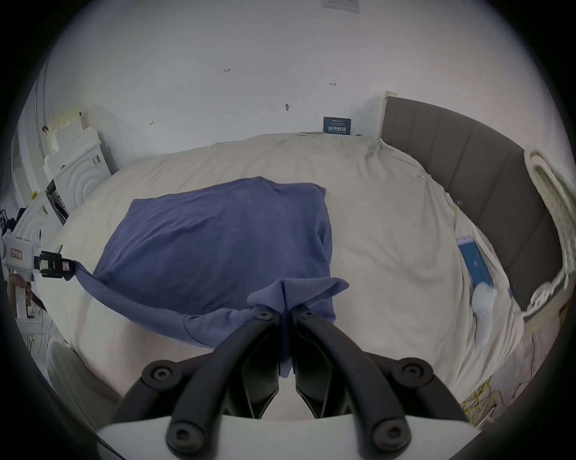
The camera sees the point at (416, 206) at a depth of 0.371m.
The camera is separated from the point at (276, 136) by 0.864m.
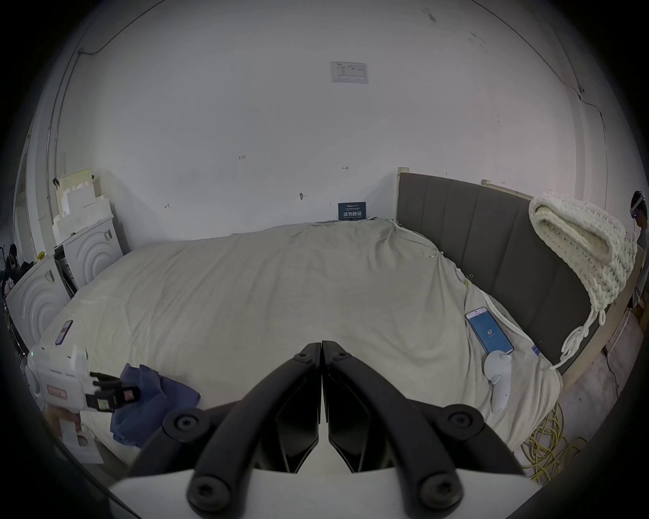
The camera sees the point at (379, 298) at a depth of 0.491m.
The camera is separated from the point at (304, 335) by 0.408m.
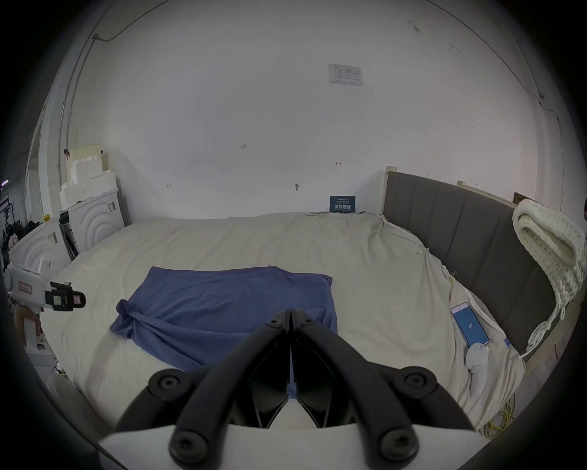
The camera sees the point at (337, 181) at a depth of 1.081m.
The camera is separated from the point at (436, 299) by 0.355m.
